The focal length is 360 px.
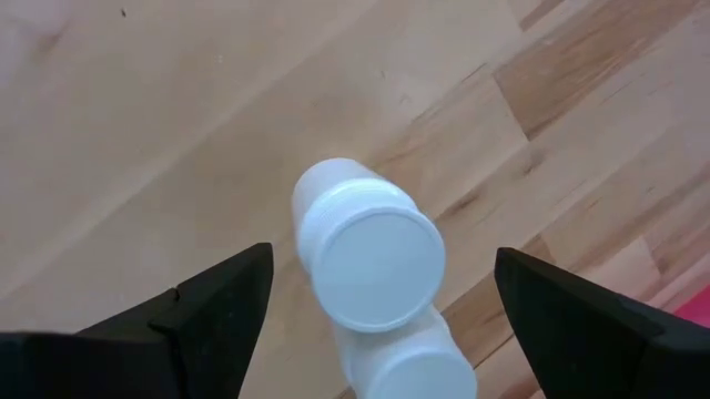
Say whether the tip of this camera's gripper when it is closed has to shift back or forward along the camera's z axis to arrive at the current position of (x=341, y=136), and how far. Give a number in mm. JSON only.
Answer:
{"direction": "forward", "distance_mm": 41}

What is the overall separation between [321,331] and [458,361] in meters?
0.083

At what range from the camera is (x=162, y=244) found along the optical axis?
145 mm

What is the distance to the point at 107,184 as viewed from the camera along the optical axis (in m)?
0.136

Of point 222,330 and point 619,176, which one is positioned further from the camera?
point 619,176

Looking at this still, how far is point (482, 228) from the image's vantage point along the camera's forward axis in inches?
6.90

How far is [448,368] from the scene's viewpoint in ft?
0.334

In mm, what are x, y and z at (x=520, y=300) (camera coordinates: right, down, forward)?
(42, 26, 93)

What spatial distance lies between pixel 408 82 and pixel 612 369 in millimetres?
121

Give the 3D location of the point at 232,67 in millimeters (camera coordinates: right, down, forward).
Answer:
(-47, -51, 135)

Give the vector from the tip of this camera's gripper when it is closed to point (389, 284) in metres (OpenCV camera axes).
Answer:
(-0.002, 0.002, -0.018)

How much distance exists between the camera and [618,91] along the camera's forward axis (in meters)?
0.173

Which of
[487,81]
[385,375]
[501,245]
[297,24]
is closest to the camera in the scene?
[385,375]

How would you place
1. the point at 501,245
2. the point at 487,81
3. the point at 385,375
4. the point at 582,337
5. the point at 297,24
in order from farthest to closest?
the point at 501,245 → the point at 487,81 → the point at 297,24 → the point at 385,375 → the point at 582,337

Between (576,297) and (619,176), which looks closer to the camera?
(576,297)

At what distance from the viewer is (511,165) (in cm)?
17.1

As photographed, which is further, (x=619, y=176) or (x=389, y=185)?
(x=619, y=176)

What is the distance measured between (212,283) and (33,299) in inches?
4.58

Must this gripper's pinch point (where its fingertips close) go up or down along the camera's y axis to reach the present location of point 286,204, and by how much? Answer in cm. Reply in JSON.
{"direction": "up", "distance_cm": 1.8}

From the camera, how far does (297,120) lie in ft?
0.476

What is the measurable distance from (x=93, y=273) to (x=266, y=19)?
12.1 centimetres

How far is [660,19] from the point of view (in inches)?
6.65

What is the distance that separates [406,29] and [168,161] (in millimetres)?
108

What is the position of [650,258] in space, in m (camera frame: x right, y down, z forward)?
(0.169, 0.032, 0.204)

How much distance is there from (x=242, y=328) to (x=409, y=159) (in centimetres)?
10.2

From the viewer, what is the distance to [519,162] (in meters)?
0.171

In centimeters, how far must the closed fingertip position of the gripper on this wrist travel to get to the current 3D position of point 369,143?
6.3
